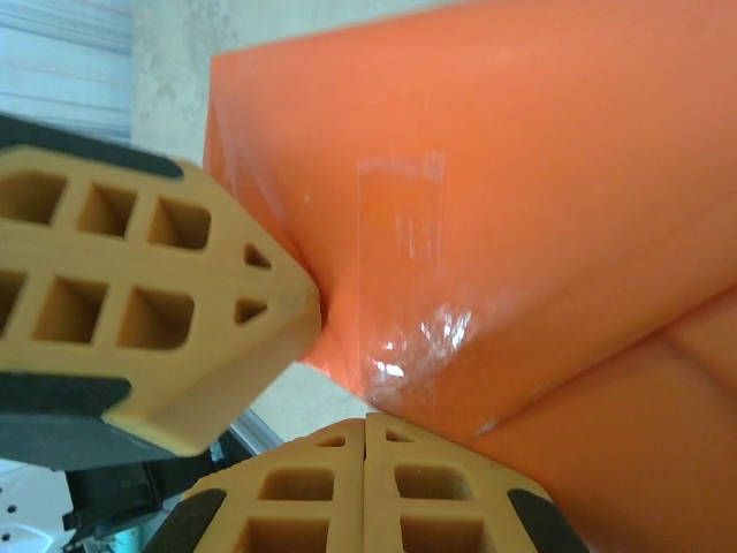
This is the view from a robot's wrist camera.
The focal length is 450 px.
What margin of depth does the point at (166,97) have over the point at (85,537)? 133 mm
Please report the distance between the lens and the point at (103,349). 67 mm
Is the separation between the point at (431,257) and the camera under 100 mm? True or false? true
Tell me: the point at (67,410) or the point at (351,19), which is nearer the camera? the point at (67,410)
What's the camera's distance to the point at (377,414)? 90 mm
